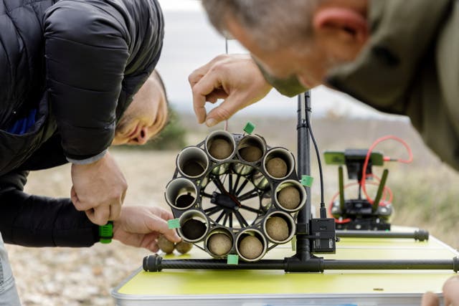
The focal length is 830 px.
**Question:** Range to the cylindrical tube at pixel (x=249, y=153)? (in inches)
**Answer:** around 57.2 inches

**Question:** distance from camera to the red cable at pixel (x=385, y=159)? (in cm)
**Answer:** around 188.4 centimeters

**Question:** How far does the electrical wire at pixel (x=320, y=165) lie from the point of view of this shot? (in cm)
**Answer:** around 146.3 centimeters

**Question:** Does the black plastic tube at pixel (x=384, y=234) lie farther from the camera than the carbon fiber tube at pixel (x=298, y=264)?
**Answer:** yes

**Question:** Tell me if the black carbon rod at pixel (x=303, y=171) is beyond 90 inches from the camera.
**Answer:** no

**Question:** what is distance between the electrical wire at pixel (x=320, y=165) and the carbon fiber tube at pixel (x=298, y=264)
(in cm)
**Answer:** around 17.8 centimeters

